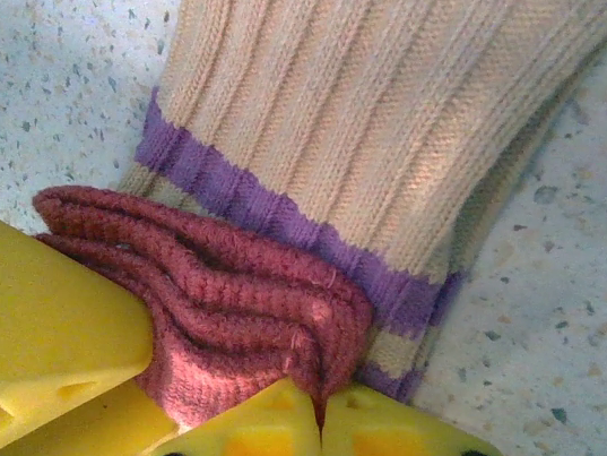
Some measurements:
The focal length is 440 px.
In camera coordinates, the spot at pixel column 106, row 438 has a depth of 9.7 cm.
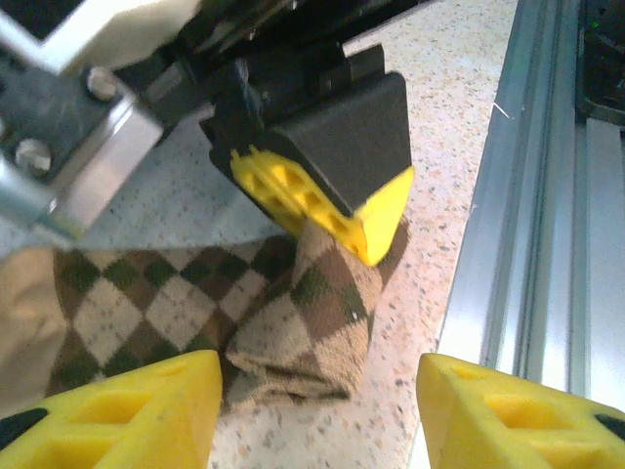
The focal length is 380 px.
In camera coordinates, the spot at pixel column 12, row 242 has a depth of 18.7 cm.
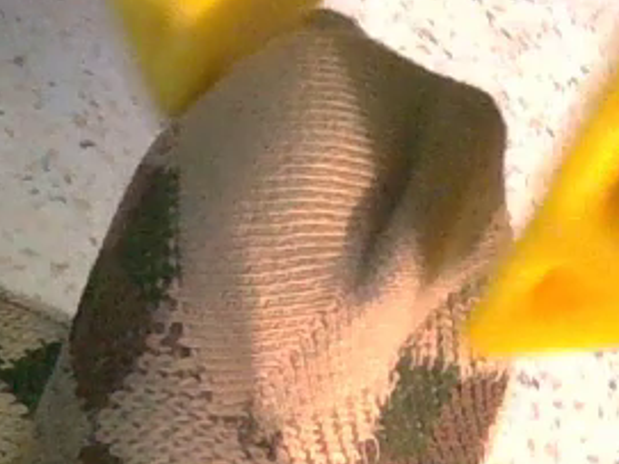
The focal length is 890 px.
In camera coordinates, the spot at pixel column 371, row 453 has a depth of 9.8 cm.
